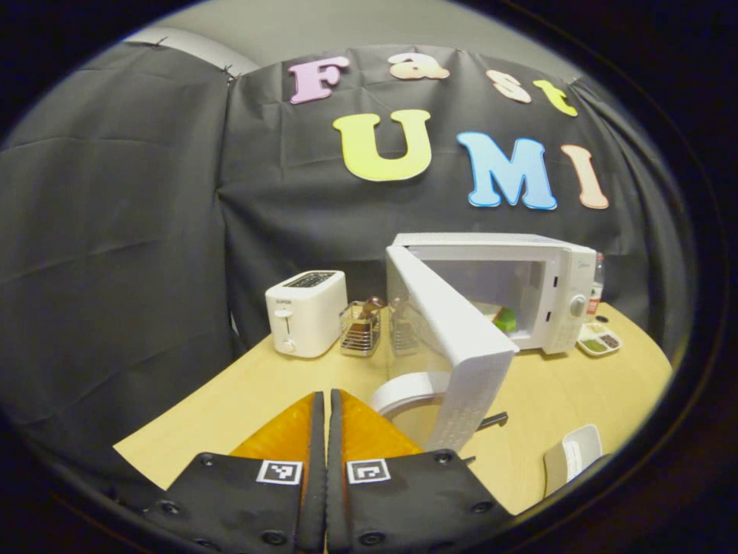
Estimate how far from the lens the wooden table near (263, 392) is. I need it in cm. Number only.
39.2
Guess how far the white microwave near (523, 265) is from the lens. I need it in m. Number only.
0.491
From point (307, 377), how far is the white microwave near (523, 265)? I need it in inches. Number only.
21.9
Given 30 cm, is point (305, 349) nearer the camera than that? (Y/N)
N
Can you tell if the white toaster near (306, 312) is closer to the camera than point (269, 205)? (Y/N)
Y
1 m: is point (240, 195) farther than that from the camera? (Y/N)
N
